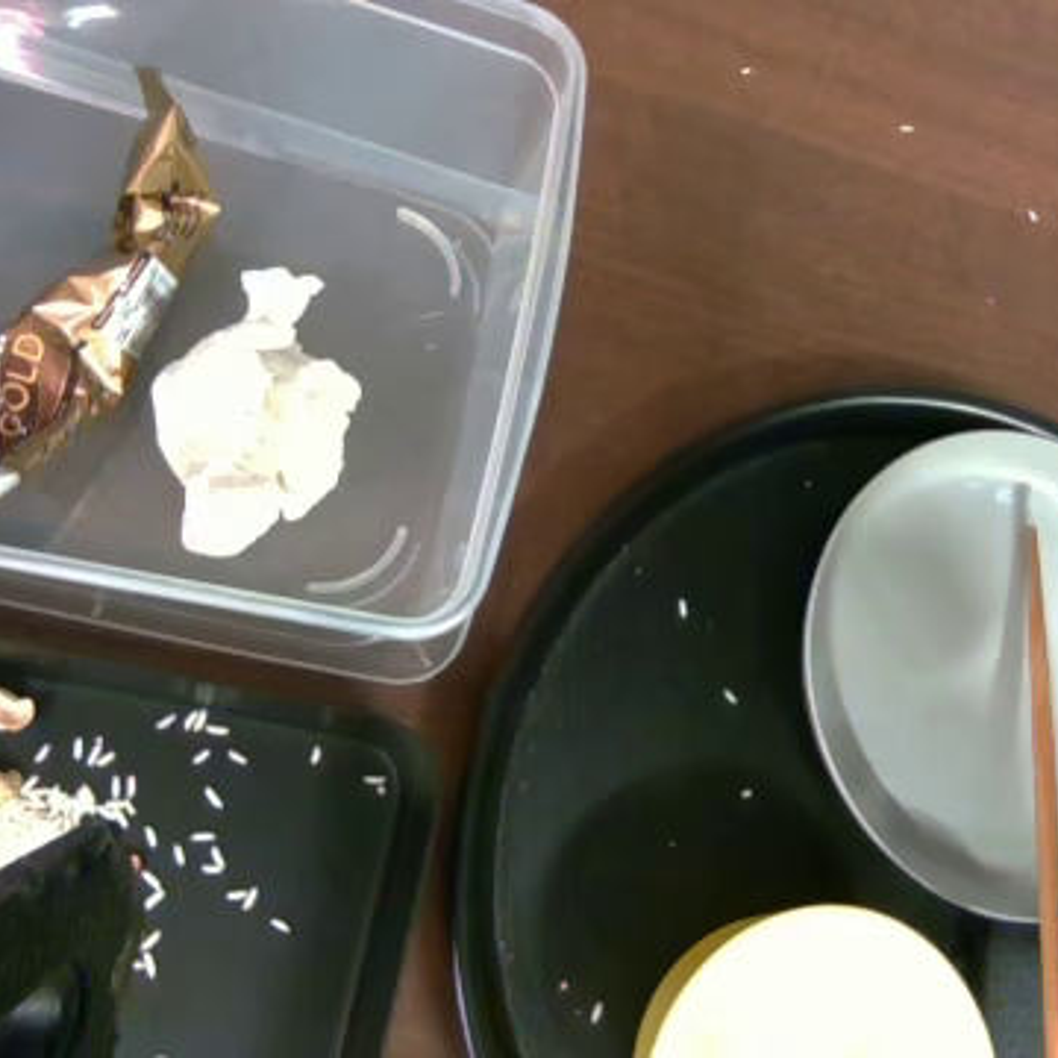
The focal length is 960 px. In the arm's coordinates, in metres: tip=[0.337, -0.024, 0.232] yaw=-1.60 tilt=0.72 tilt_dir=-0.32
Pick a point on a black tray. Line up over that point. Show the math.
Black tray: at (656, 824)
Spot straight below the gripper: (430, 787)
Error right in the picture ≈ 0.080 m
Error up in the picture ≈ -0.013 m
Picture right, in the arm's axes = (cos(yaw), sin(yaw)) = (cos(-1.60), sin(-1.60)) = (-0.029, -1.000)
Picture up, in the arm's axes = (-sin(yaw), cos(yaw)) = (1.000, -0.029)
Move = error right × picture right + error up × picture up = 0.080 × (-0.029, -1.000) + (-0.013) × (1.000, -0.029) = (-0.015, -0.080) m
Target = tip + move = (0.337, -0.024) + (-0.015, -0.080) = (0.322, -0.104) m
Length of the move = √((-0.015)² + (-0.080)²) = 0.081 m
Lined up before moving (within 0.02 m)? 0.081 ≥ 0.02, so no
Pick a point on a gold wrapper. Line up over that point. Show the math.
Gold wrapper: at (63, 357)
Spot straight below the gripper: (430, 787)
Error right in the picture ≈ -0.122 m
Error up in the picture ≈ 0.128 m
Picture right, in the arm's axes = (cos(yaw), sin(yaw)) = (cos(-1.60), sin(-1.60)) = (-0.029, -1.000)
Picture up, in the arm's axes = (-sin(yaw), cos(yaw)) = (1.000, -0.029)
Move = error right × picture right + error up × picture up = -0.122 × (-0.029, -1.000) + 0.128 × (1.000, -0.029) = (0.132, 0.118) m
Target = tip + move = (0.337, -0.024) + (0.132, 0.118) = (0.469, 0.094) m
Length of the move = √(0.132² + 0.118²) = 0.177 m
Lined up before moving (within 0.02 m)? 0.177 ≥ 0.02, so no
